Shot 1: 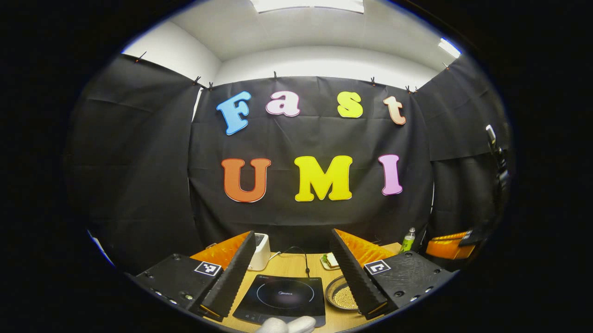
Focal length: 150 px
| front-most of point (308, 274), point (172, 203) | Point (308, 274). |
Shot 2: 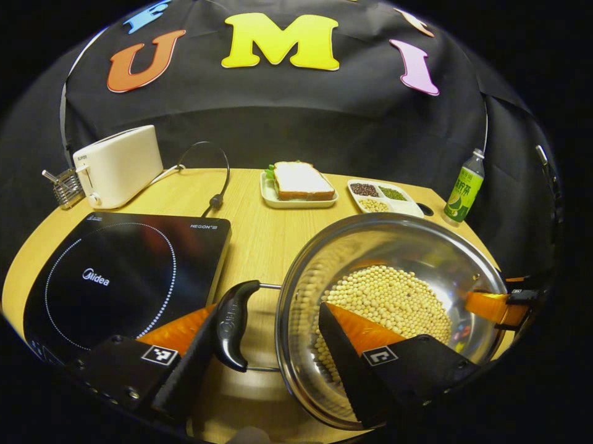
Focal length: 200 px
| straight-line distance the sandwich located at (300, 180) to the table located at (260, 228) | 0.144 m. |
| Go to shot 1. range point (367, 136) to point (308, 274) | 0.986 m. |
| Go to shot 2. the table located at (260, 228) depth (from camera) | 0.303 m. |
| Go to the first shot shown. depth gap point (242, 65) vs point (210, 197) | 0.308 m. |
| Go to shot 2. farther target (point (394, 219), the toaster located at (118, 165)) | The toaster located at (118, 165). |
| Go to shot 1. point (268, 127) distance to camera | 0.932 m. |
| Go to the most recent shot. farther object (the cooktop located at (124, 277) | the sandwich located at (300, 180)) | The sandwich. |
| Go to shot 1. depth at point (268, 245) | 0.691 m. |
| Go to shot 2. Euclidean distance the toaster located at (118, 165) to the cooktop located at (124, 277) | 0.301 m. |
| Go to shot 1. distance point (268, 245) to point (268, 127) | 0.817 m. |
